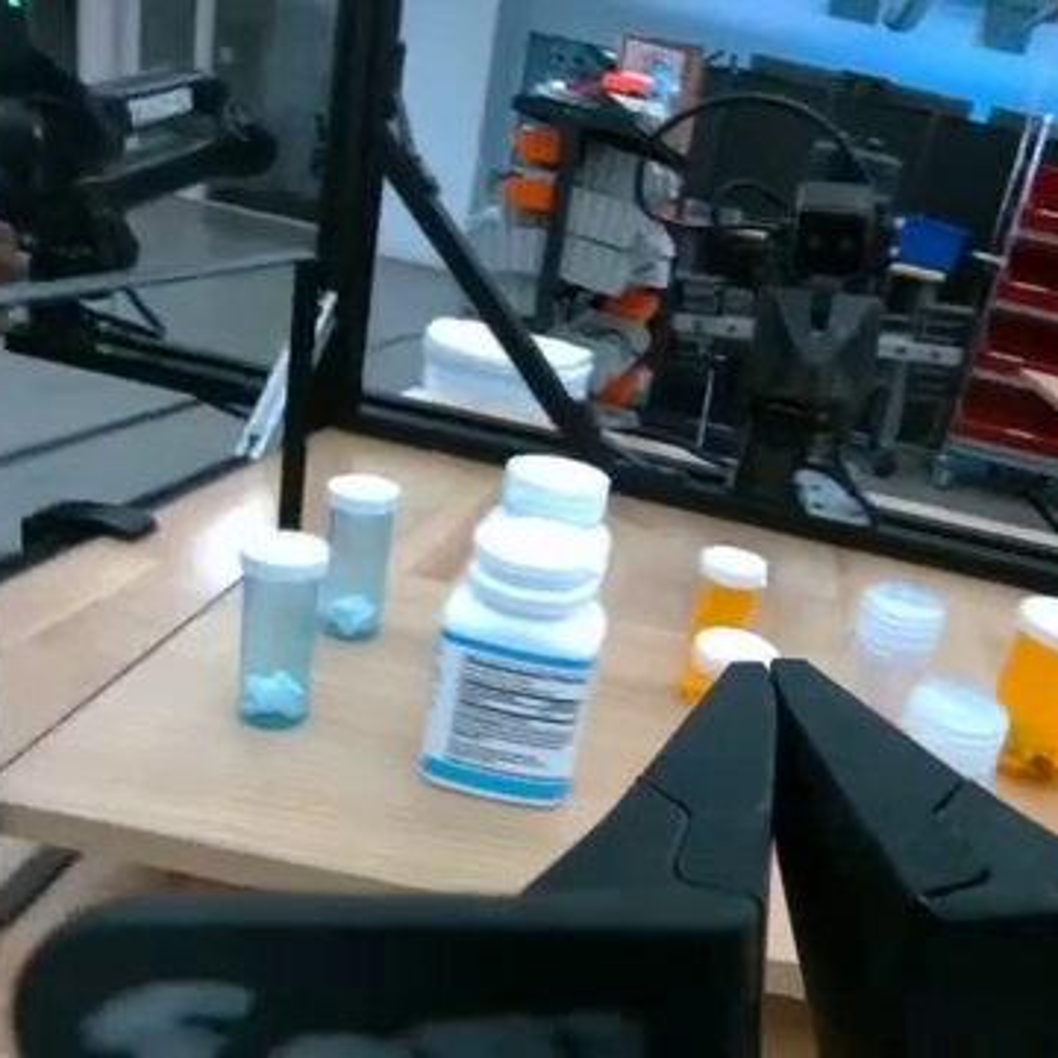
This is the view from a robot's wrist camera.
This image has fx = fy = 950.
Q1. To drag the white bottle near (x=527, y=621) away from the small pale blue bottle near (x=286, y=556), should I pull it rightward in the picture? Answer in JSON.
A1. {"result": "yes"}

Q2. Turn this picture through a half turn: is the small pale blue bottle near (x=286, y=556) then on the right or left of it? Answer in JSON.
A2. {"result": "right"}

